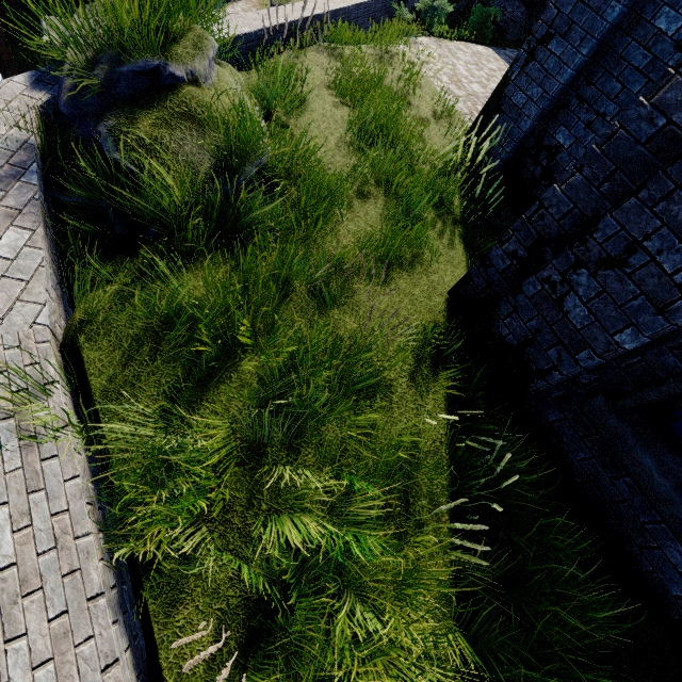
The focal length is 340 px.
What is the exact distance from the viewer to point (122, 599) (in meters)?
2.46

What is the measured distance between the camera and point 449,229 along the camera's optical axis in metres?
5.33

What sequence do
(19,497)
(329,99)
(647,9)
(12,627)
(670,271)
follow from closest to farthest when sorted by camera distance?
1. (12,627)
2. (19,497)
3. (670,271)
4. (647,9)
5. (329,99)

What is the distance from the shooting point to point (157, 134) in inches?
141

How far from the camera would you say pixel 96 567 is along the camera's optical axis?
2158 mm

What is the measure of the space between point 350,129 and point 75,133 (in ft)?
12.5

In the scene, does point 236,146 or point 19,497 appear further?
point 236,146

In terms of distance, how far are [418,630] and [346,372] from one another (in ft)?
6.24

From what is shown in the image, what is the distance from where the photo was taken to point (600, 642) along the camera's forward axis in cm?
295

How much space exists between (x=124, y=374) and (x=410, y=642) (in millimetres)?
2897

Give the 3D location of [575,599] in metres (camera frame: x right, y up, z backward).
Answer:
(1.90, -2.09, -2.76)

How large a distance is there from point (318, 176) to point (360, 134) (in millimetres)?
2120

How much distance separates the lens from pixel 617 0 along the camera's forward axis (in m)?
4.44

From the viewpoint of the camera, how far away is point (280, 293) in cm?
362

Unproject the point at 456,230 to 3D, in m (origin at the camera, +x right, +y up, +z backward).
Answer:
(1.83, 1.74, -5.38)

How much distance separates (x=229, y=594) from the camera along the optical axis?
7.93ft

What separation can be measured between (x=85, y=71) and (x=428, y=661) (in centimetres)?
588

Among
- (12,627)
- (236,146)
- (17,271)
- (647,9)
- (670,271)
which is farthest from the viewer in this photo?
(647,9)

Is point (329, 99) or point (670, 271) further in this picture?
point (329, 99)

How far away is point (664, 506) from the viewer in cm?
292

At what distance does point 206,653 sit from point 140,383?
1.92m

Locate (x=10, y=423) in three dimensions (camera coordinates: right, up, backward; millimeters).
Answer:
(-2295, -573, -2365)

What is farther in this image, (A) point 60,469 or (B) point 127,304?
(B) point 127,304
